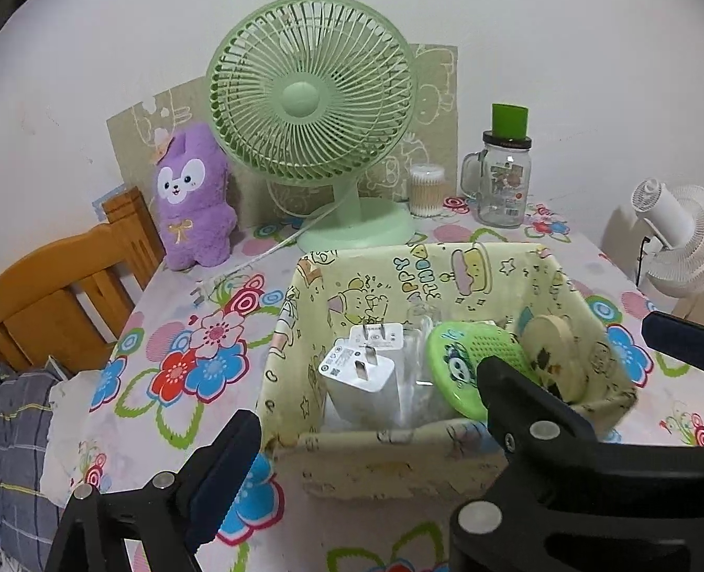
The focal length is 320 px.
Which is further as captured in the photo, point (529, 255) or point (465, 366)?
point (529, 255)

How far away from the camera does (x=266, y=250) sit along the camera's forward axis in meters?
0.474

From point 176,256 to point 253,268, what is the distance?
0.458ft

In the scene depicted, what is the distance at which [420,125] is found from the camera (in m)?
0.487

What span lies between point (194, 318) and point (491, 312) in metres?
0.335

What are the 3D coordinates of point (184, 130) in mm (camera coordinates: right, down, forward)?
(-273, -259, 429)

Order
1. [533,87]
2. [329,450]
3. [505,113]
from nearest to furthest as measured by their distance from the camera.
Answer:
[329,450] → [505,113] → [533,87]

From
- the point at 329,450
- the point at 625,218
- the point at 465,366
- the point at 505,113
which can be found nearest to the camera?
the point at 329,450

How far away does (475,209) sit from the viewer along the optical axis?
0.509 metres

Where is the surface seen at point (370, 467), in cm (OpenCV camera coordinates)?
(0.7, 8.1, 12.8)

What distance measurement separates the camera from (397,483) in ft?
0.481

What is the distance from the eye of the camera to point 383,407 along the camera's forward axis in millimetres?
193

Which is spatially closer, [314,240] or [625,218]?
[314,240]

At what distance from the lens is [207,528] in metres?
0.060

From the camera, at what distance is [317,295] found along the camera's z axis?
247 mm

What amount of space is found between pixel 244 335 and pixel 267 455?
0.223 metres

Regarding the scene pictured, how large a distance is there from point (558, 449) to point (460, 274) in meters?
0.204

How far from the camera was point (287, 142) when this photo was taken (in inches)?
11.62

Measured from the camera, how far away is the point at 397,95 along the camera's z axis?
0.893 ft

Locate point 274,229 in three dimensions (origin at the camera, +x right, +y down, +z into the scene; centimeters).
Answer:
(-13.0, -9.7, 52.7)

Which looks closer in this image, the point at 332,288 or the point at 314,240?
the point at 332,288

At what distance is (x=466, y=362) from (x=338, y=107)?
246mm

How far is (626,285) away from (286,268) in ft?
1.518
